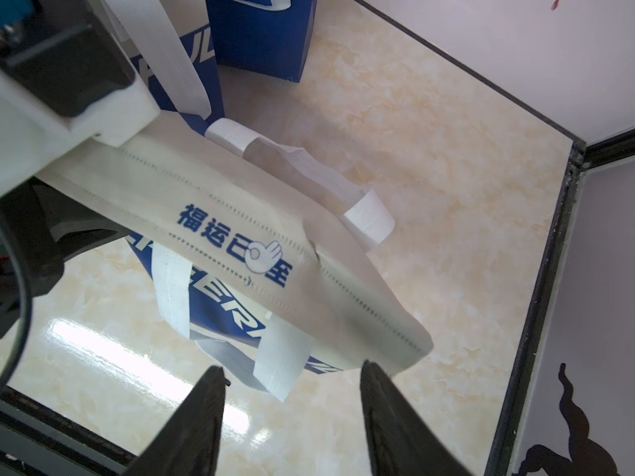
Camera distance of pixel (163, 177)? Give it in mm.
Answer: 112 millimeters.
At what distance from the camera does pixel (322, 423) appear? Give it in mm.
Answer: 359 millimeters.
how about pixel (149, 214), is it farther than 60 millimeters from the camera
Answer yes or no.
Answer: Yes.
between pixel (535, 408) and pixel (92, 318) which is further from camera
Answer: Pixel (535, 408).
Find out if pixel (433, 353) is farther than 300 millimeters from the camera
Answer yes or no.
Answer: Yes.
Estimate depth: pixel (41, 123). Give it in mm.
Answer: 81 millimeters.
